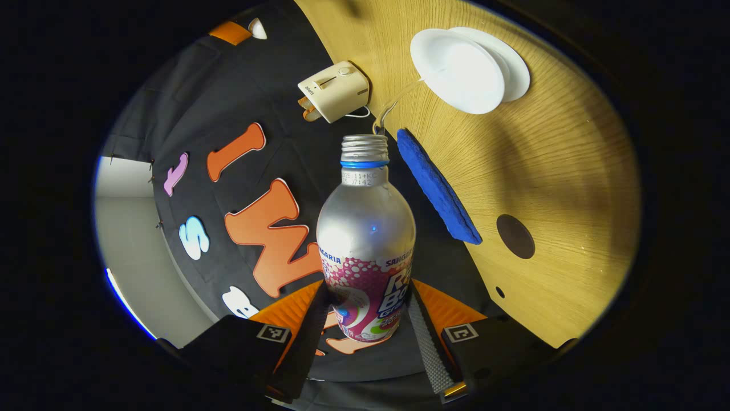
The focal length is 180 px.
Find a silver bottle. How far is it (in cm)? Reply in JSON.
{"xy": [366, 224], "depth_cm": 8.3}
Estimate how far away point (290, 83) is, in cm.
40.5
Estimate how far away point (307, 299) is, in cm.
10.2
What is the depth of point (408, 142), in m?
0.388
